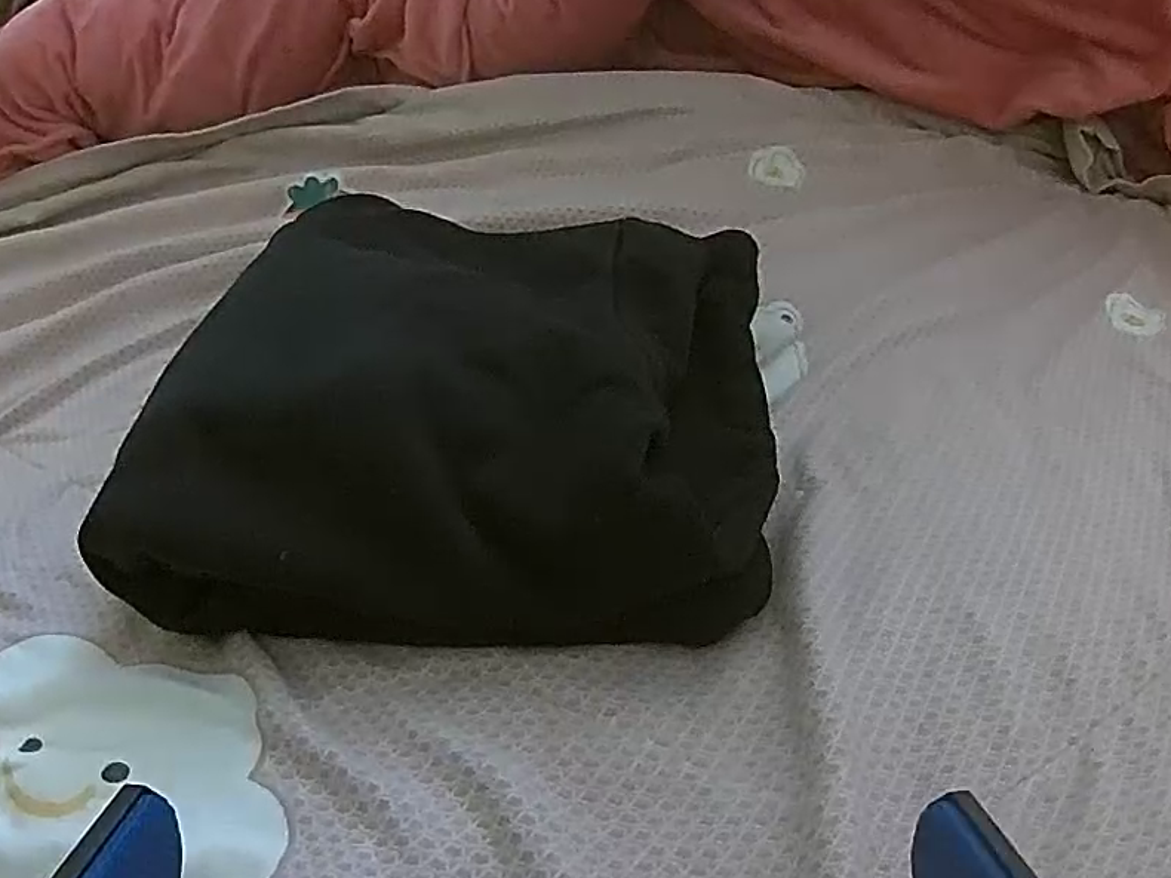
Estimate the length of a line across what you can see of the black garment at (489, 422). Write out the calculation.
Real span ~ 19.3 cm
Opposite edges: (143, 407), (774, 436)
Span in pixels = sqrt((774 - 143)**2 + (436 - 407)**2) = 632 px
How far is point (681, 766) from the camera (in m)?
0.209
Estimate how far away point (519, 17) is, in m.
0.535
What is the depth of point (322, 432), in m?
0.243
